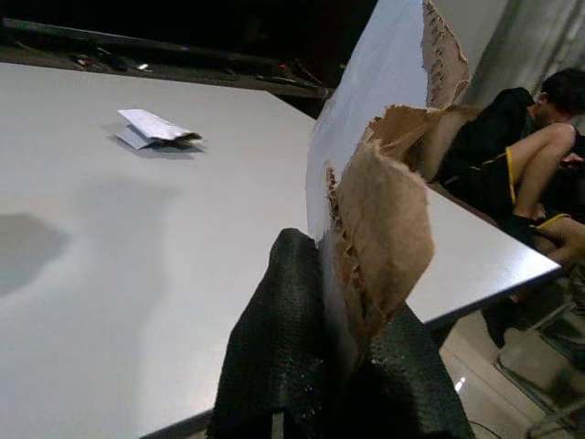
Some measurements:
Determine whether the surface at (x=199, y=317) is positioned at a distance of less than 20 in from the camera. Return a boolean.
true

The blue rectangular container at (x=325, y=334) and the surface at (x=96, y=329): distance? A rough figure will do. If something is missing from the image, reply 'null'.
null

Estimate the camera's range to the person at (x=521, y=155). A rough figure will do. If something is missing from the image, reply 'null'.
51 in

